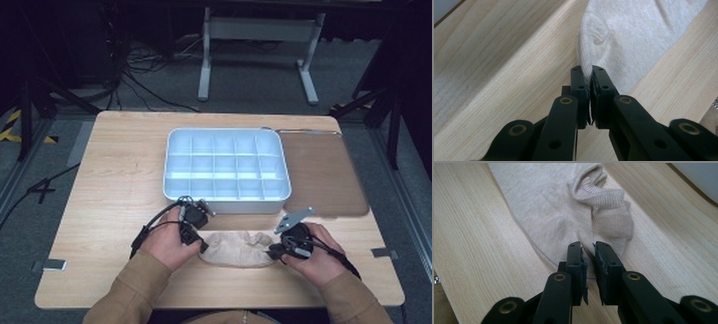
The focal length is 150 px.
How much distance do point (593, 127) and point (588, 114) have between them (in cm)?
4.0

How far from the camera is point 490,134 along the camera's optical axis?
102 millimetres

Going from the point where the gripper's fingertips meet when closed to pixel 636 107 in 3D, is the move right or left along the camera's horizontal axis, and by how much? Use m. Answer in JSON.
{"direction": "right", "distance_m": 0.023}

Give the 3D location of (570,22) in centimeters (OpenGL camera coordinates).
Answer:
(-0.4, 4.5, -11.2)

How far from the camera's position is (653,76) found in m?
0.134

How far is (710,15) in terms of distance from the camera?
14.7 centimetres

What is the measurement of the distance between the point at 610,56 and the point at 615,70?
0.039 feet

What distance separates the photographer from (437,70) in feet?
0.304

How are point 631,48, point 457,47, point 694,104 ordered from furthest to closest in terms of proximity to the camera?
point 694,104, point 631,48, point 457,47

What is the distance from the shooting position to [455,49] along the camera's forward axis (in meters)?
0.094

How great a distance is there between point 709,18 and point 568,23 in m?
0.147

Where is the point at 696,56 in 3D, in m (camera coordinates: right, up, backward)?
(0.121, 0.025, -0.145)

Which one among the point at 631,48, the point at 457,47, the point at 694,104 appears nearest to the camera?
the point at 457,47

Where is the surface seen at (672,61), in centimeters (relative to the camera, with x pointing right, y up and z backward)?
(9.3, 1.8, -13.9)

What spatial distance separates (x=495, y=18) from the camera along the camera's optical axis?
9.9 cm

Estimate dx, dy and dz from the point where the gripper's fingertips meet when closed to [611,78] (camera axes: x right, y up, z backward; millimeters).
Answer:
(23, -3, -4)

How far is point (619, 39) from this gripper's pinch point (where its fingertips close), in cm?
3.9

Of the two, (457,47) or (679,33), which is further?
(679,33)

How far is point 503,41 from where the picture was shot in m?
0.101

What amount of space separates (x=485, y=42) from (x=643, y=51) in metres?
0.125

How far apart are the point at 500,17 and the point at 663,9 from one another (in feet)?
0.441

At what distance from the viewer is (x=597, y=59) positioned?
105 millimetres

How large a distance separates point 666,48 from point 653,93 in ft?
0.144

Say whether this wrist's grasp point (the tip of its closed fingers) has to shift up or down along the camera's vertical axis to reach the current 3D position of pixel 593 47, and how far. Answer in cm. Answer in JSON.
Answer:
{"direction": "up", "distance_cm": 1.9}

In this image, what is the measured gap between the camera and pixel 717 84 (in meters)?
0.154

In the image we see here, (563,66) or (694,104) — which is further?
(694,104)
